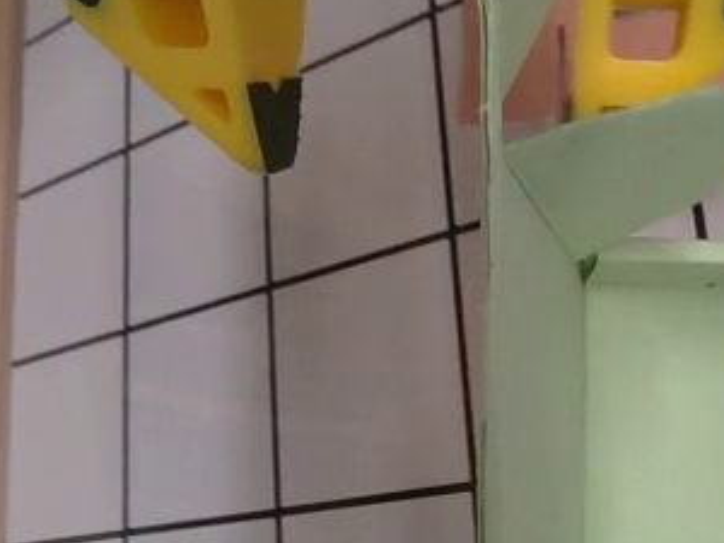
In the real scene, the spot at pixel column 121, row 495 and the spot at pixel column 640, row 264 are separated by 335 mm, point to point.
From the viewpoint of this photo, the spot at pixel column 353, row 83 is 432 mm away.
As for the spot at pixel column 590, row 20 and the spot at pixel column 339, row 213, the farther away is the spot at pixel column 339, row 213.
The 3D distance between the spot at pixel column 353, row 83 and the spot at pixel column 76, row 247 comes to 198 mm.
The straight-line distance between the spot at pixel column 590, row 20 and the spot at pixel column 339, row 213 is 297 mm.
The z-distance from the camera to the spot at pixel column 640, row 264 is 216 mm.
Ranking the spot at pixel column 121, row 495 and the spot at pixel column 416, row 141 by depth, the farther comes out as the spot at pixel column 121, row 495.
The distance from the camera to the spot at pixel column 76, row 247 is 539 mm.
